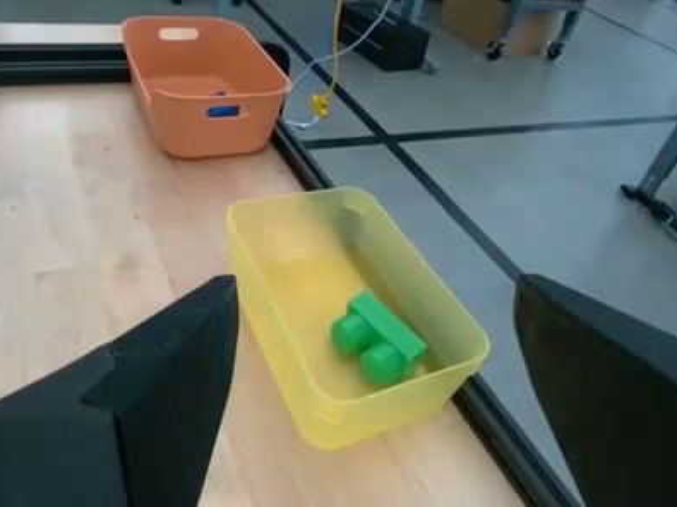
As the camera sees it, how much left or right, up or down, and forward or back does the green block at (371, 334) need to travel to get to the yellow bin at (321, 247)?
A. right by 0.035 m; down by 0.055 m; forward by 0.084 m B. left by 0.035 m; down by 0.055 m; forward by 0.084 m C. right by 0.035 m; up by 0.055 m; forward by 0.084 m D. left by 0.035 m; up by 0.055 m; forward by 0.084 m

D. left by 0.035 m; up by 0.055 m; forward by 0.084 m

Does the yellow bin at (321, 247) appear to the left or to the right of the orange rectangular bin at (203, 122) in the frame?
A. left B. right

B. right

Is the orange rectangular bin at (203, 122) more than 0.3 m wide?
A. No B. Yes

A. No

